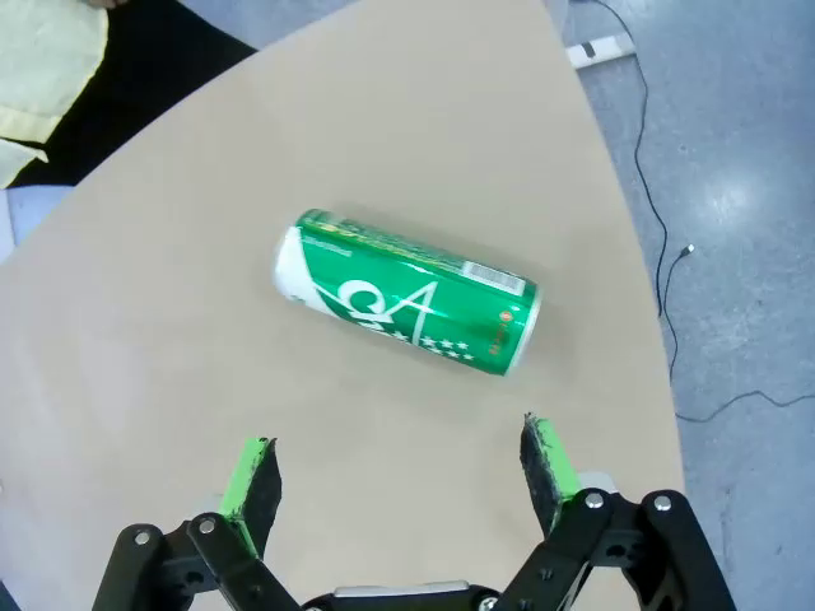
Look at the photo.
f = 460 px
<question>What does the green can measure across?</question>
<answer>Maybe 0.047 m.</answer>
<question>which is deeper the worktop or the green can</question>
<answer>Looks like the worktop.</answer>
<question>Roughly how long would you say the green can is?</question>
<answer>That's around 0.130 m.</answer>
